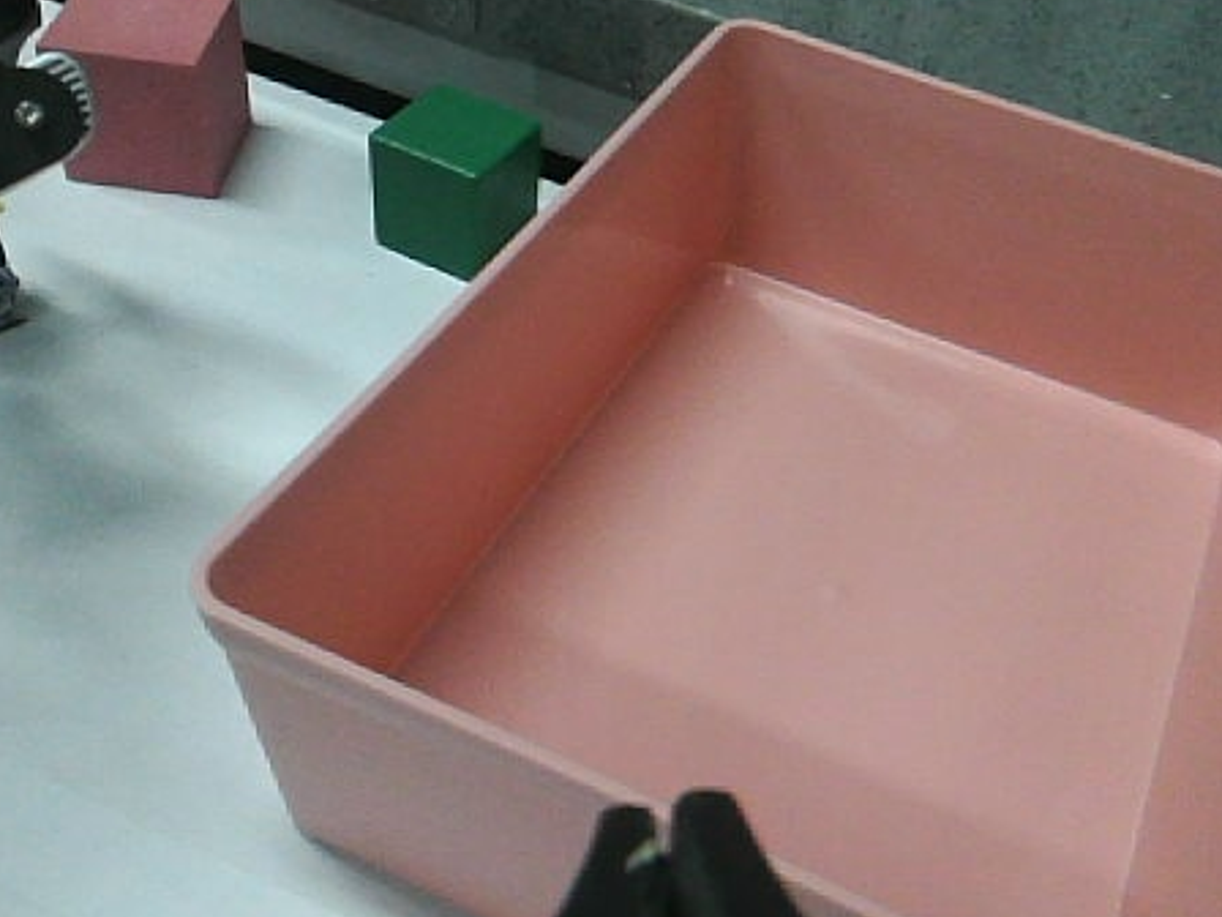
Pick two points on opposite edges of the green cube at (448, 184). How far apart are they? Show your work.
Actual span ≈ 6.8 cm
Endpoints: (418, 260), (483, 98)
Apparent span = sqrt((483 - 418)^2 + (260 - 98)^2) = 175 px
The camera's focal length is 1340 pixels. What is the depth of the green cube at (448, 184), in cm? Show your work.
Distance from the camera = focal length * actual span / apparent span = 1340 * 6.8 / 175 = 52.1 cm
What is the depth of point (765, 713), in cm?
40.5
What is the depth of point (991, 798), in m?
0.394
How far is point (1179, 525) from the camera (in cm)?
48.1
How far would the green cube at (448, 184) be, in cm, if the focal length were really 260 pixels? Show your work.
Distance from the camera = focal length * actual span / apparent span = 260 * 6.8 / 175 = 10.1 cm
